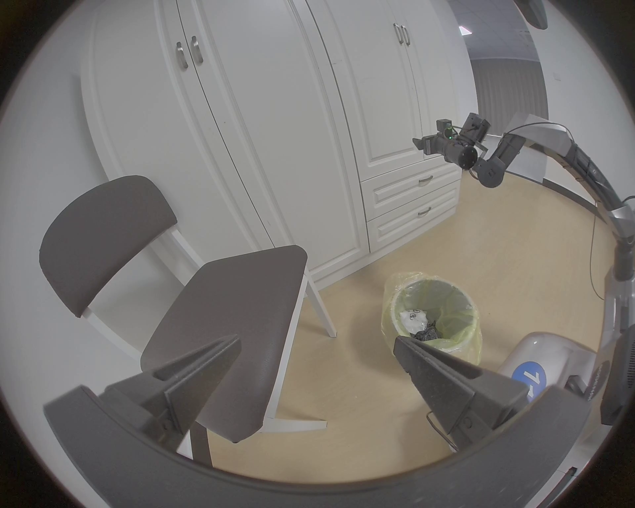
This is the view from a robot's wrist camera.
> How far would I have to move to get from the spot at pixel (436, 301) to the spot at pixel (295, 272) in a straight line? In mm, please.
431 millimetres
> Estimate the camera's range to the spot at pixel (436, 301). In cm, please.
44.3 centimetres
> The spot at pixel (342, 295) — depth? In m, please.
0.796 metres
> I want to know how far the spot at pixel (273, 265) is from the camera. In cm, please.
37.3 centimetres
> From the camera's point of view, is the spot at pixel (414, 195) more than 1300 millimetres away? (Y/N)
N
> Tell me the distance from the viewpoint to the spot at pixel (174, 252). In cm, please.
48.9 centimetres
